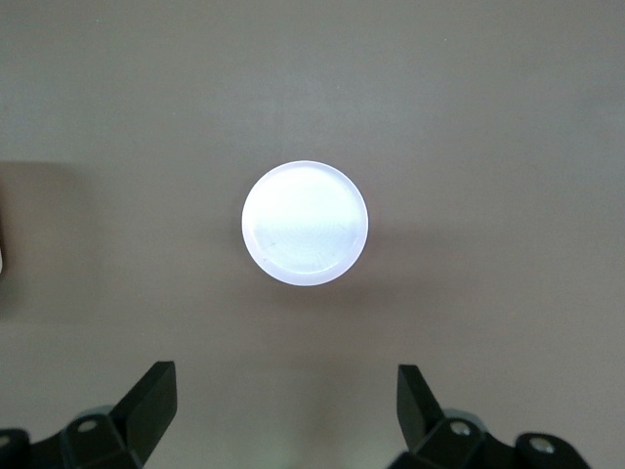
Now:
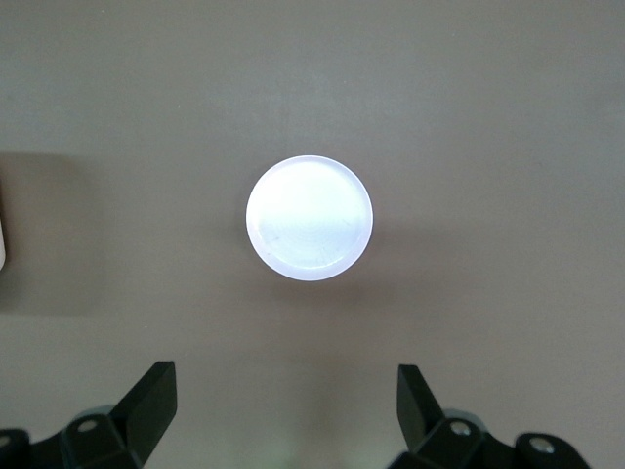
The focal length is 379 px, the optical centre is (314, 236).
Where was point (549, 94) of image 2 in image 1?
[542, 97]
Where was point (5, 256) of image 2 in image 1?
[2, 264]
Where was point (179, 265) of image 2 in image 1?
[175, 271]
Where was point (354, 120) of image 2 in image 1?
[348, 125]
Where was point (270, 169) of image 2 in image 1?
[265, 175]
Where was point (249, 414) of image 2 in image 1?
[247, 420]
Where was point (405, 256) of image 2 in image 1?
[401, 260]
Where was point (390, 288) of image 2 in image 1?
[386, 292]
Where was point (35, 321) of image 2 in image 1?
[32, 329]
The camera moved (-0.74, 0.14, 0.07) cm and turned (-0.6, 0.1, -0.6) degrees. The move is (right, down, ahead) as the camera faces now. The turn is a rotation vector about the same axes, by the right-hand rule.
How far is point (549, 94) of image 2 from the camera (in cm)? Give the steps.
In image 1: (542, 97)
Lens distortion: small
Without the rotation = (542, 97) rotated by (0.6, -0.1, 0.6) degrees = (543, 95)
Shift in x = 543 - 549 = -6 px, too small to triangulate
Depth by eye: about 52.7 cm
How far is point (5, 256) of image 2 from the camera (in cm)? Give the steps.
In image 1: (2, 264)
Lens distortion: small
Without the rotation = (2, 264) rotated by (0.6, -0.1, 0.6) degrees = (1, 257)
Shift in x = 1 - 5 = -4 px, too small to triangulate
Depth by eye: about 59.7 cm
